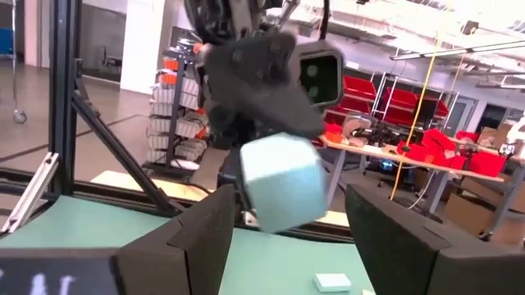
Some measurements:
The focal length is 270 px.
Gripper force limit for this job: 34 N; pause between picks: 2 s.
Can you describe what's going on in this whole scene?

This looks like a robotics workspace, with dark gripper fingers reaching over a pale green tabletop and a blurry pale block held up by a black mechanical hand or gripper. Behind the table are a black frame, shelves with bins, and workbenches covered with red items.

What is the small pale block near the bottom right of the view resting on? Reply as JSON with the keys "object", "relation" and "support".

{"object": "small pale block", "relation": "on", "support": "pale green tabletop"}

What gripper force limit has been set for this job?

The gripper force limit is set to 34 N.

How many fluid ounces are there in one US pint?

There are 16 US fluid ounces in one US pint.

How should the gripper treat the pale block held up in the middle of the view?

Keep a steady, moderate grip on it and move slowly so it doesn't slip or knock into the frame.

